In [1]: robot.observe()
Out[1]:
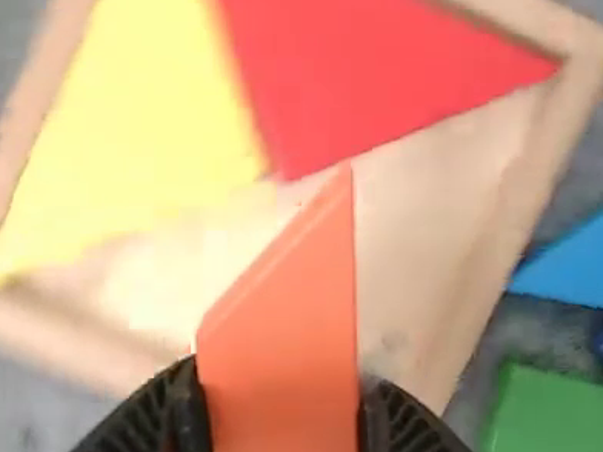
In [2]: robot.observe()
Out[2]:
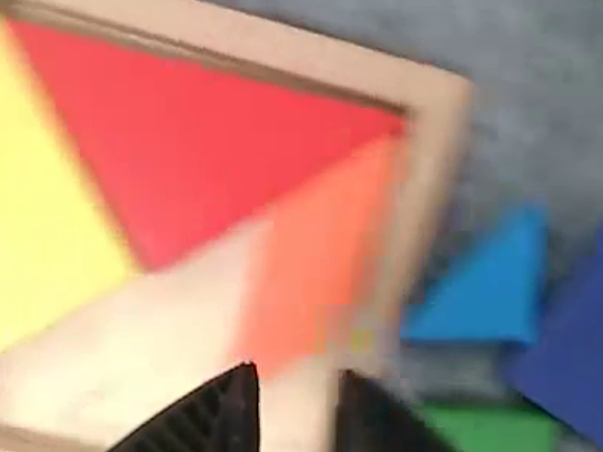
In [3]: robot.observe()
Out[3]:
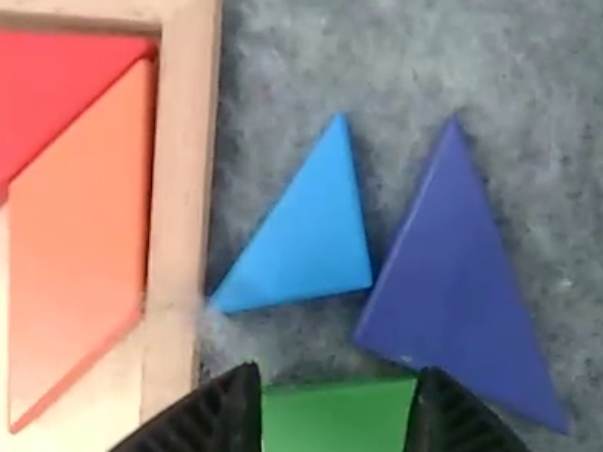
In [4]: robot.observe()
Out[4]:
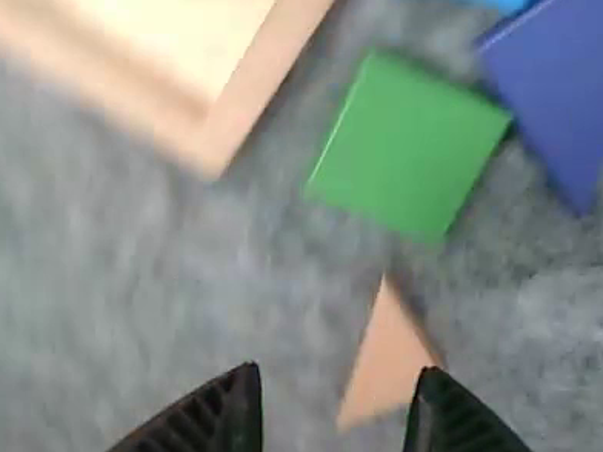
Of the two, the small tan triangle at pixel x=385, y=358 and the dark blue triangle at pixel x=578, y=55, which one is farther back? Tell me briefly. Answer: I think the small tan triangle.
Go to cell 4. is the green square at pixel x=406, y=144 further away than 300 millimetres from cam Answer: no
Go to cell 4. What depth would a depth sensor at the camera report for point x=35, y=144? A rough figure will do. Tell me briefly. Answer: 165 millimetres, roughly.
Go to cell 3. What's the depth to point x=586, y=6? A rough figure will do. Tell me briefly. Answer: Depth: 141 millimetres.
